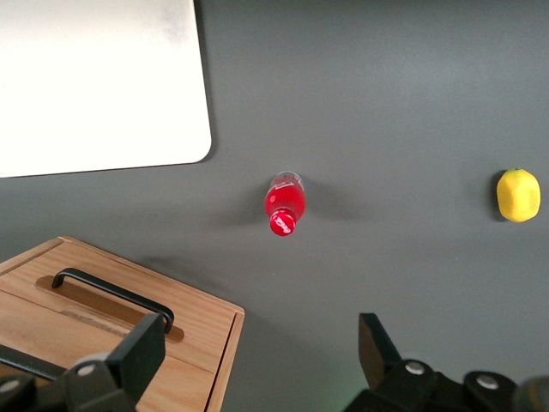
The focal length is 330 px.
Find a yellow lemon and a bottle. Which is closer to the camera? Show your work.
Yellow lemon: pixel (519, 193), depth ~ 47.2 cm
Bottle: pixel (285, 199), depth ~ 38.9 cm
Compare the depths: 38.9 < 47.2
Answer: bottle
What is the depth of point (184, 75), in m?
0.481
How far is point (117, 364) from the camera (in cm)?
10.5
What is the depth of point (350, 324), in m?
0.587
